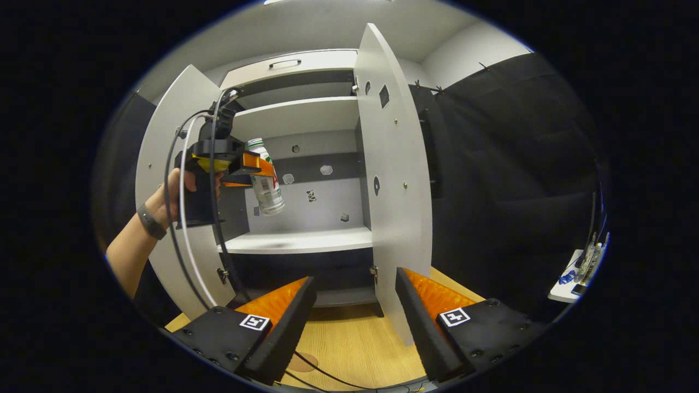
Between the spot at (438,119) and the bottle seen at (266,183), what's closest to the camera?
the bottle seen at (266,183)
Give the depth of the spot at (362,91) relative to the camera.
36.4 centimeters
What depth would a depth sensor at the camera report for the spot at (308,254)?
75.2 centimeters
